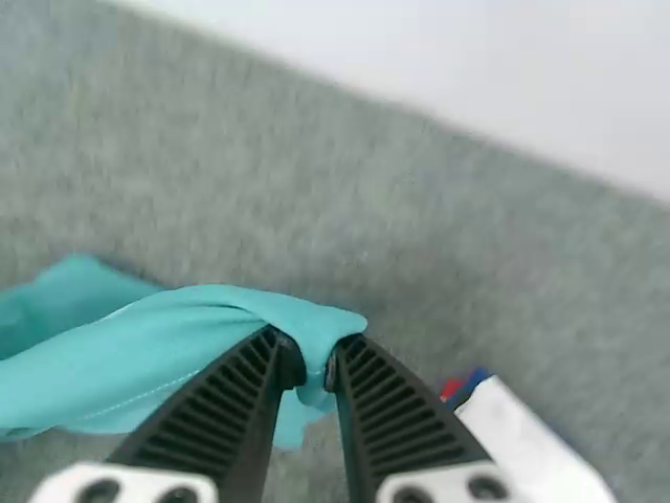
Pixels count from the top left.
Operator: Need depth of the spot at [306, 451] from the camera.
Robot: About 0.343 meters.
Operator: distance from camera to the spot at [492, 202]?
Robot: About 0.466 meters.
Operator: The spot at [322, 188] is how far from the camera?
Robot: About 0.421 meters.
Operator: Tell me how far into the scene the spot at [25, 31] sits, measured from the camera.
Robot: About 0.397 meters.
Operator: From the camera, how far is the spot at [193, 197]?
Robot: About 0.387 meters.
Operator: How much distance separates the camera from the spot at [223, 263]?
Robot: About 0.375 meters.
